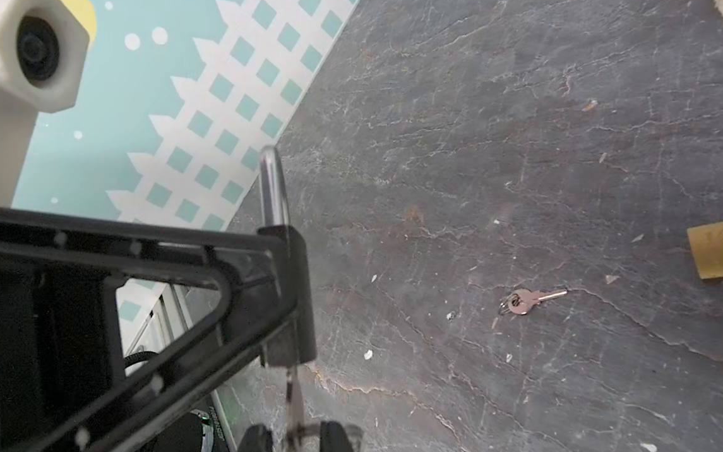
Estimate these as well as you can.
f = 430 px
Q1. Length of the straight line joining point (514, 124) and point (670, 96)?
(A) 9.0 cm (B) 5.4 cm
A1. (A)

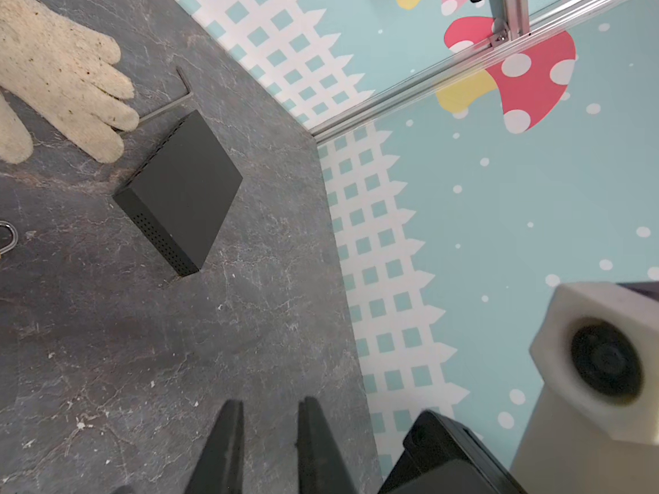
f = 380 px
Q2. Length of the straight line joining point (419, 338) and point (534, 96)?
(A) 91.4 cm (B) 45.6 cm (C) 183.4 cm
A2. (B)

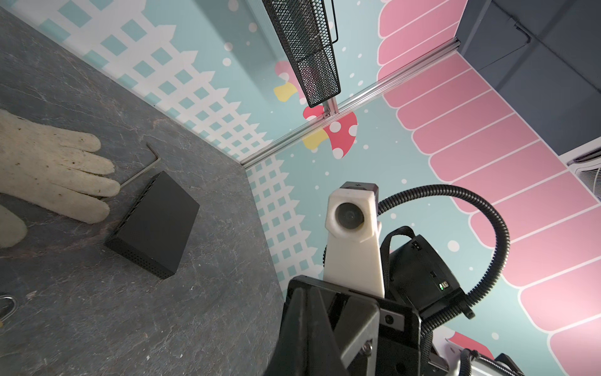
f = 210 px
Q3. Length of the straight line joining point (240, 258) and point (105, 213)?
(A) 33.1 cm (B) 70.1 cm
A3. (A)

